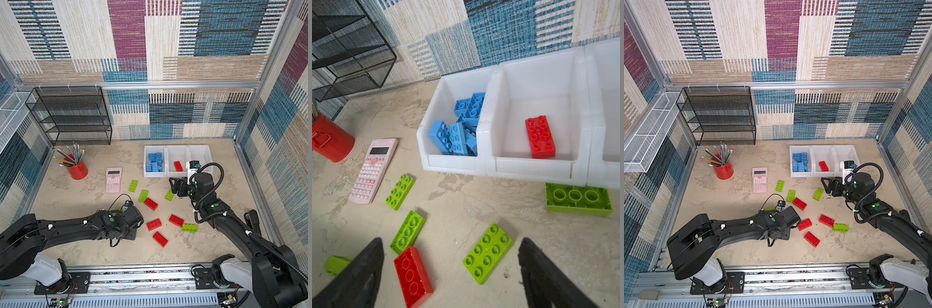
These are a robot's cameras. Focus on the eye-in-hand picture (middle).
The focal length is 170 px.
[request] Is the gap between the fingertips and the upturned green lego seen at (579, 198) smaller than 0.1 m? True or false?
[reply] false
